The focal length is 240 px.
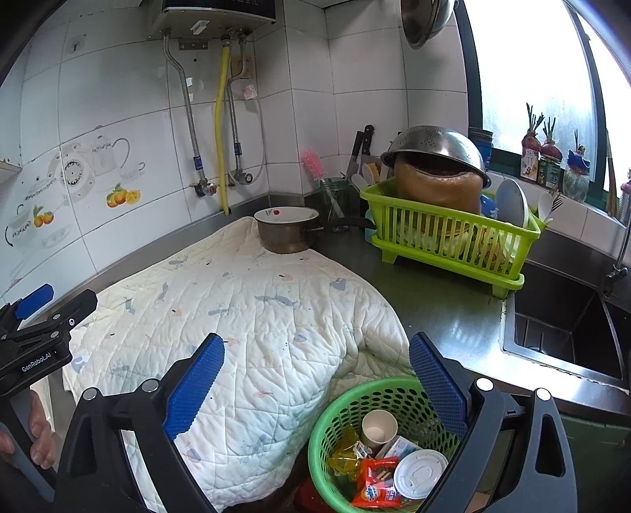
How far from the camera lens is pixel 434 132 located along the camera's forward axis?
412mm

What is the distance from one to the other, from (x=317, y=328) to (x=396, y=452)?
29.2 cm

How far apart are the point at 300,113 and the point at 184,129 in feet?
1.187

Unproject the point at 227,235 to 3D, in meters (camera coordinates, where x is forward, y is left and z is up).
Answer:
(0.735, 0.276, 0.104)

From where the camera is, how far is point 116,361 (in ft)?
1.142

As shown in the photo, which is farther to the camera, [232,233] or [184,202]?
[232,233]

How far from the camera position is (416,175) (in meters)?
0.439

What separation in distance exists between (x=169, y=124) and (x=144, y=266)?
40.2cm

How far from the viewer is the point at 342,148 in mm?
843

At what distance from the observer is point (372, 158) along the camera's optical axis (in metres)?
0.787

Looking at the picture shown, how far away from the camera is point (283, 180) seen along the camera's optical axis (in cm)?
80.0

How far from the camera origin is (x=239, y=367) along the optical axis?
35.8 cm

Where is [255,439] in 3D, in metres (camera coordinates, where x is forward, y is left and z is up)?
(0.265, 0.081, -0.233)

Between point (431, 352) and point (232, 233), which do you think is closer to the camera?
point (431, 352)

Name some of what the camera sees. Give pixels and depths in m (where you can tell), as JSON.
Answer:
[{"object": "paper cup", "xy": [379, 428], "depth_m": 0.390}, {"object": "green basket", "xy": [355, 399], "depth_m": 0.376}, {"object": "red wrapper", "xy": [375, 487]}, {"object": "white lid", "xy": [420, 476]}]

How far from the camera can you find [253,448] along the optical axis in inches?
10.37

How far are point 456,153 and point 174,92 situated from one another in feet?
2.398

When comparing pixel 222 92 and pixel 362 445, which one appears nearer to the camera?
pixel 362 445
